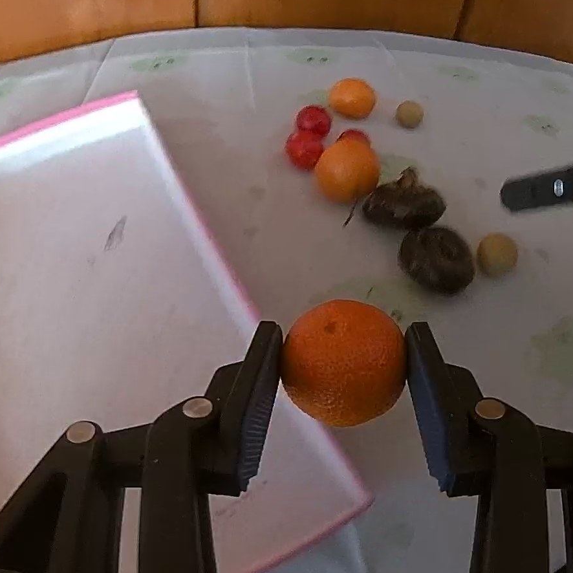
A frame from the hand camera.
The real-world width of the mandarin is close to 3.9 centimeters.
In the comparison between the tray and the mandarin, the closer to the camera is the tray.
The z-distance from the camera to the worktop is 26.5 centimeters.
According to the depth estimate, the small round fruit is 33.0 centimeters from the camera.
